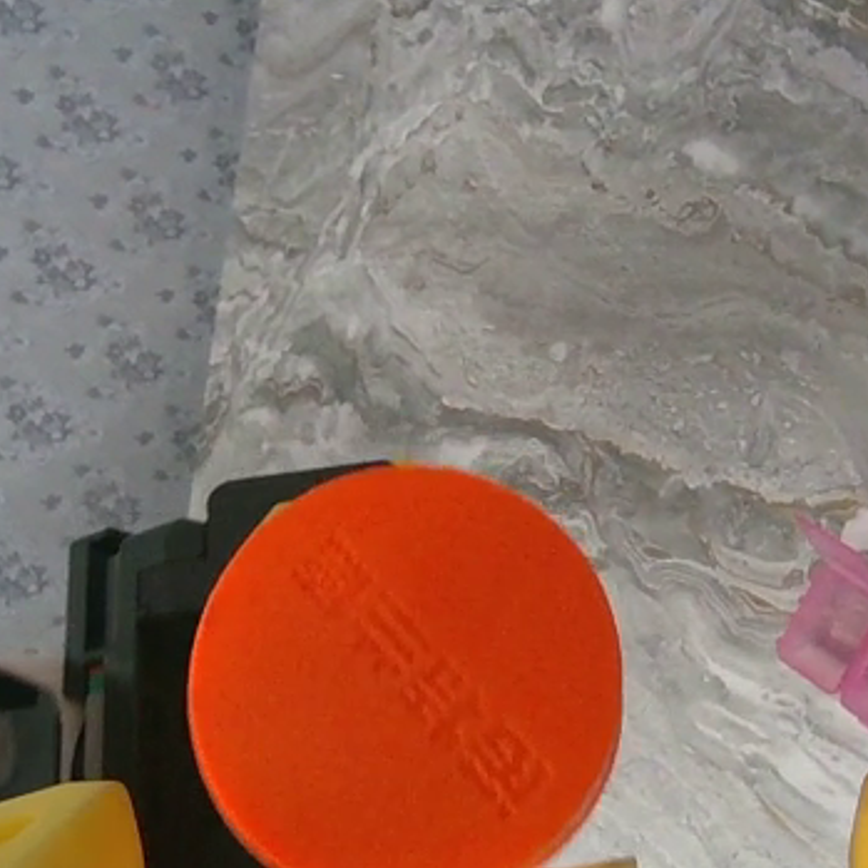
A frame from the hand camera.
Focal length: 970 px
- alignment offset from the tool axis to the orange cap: left 0.010 m, up 0.004 m
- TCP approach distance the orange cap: 0.020 m
